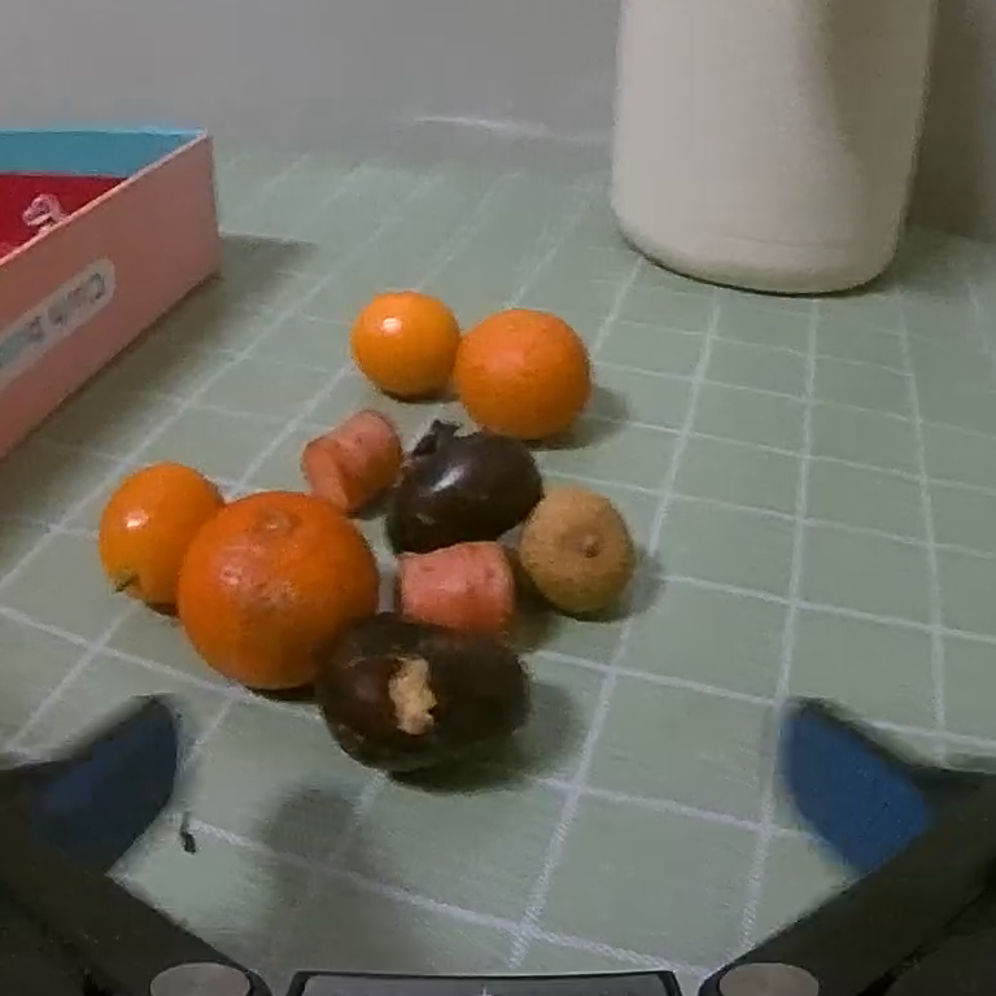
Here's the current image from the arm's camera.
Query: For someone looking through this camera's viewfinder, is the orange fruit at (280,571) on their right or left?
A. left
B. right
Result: A
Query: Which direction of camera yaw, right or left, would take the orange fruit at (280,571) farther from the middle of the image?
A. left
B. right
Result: B
